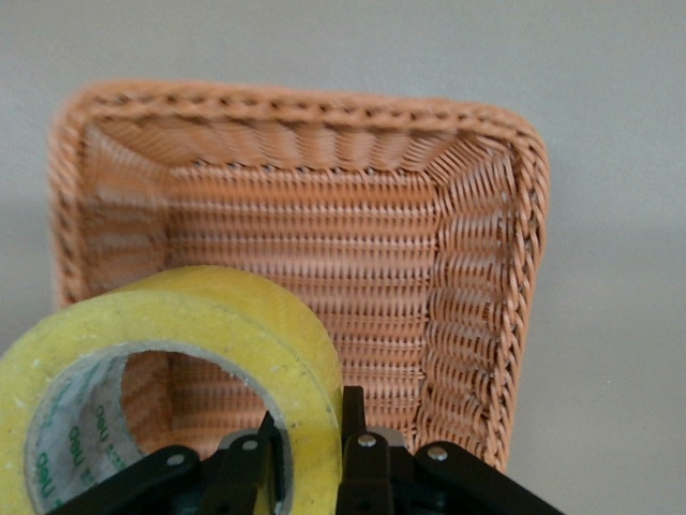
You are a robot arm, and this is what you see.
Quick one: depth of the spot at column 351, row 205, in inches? Approximately 10.3 inches.
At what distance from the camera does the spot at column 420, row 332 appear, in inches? Somewhere near 11.1 inches.
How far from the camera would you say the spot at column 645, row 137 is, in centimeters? It's 27.5 centimeters away.
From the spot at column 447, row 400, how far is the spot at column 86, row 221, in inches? roughly 9.1 inches
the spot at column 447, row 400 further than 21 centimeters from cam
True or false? true
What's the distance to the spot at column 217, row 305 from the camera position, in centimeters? 10.9 centimeters or so.
